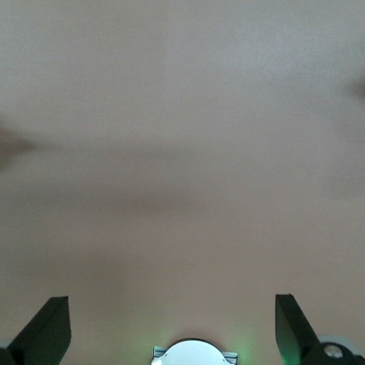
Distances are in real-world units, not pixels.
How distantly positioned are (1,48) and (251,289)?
67.0 cm

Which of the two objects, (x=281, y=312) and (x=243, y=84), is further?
(x=243, y=84)

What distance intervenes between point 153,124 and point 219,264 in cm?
30.9

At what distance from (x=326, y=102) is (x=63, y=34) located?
48.8 centimetres

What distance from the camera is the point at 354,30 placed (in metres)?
0.578

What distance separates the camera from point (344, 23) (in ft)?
1.894

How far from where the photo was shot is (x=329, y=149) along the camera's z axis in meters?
0.634

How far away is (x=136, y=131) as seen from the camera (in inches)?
25.89

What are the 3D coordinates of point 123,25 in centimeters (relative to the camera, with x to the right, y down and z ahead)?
(-10.3, -27.7, 61.1)

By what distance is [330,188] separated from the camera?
0.653 meters

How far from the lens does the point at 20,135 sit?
680 mm

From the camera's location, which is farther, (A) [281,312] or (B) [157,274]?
(B) [157,274]

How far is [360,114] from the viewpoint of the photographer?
2.010 feet

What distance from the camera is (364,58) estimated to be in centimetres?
58.8

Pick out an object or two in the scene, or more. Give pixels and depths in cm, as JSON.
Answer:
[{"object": "table", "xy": [172, 317], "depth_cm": 75.4}]

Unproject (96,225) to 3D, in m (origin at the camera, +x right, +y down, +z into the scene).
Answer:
(-0.172, 0.085, 0.713)

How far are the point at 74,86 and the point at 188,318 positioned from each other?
1.722ft
